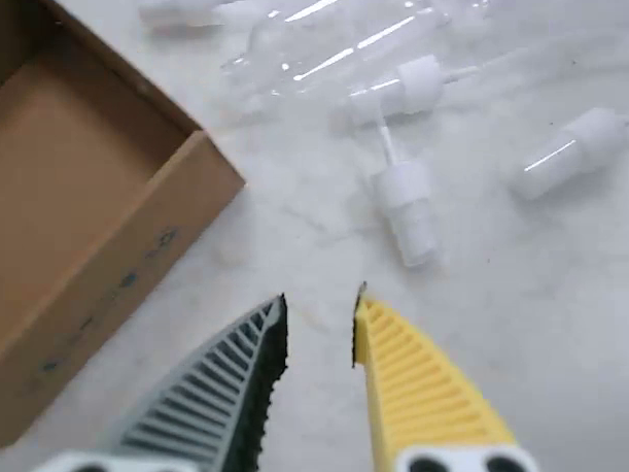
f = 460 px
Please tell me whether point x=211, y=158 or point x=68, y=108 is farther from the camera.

point x=68, y=108

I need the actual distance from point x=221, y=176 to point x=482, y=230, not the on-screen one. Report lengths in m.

about 0.118 m

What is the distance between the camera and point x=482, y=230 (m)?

about 0.208 m

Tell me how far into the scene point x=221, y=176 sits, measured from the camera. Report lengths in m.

about 0.201 m

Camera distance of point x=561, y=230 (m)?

about 0.202 m

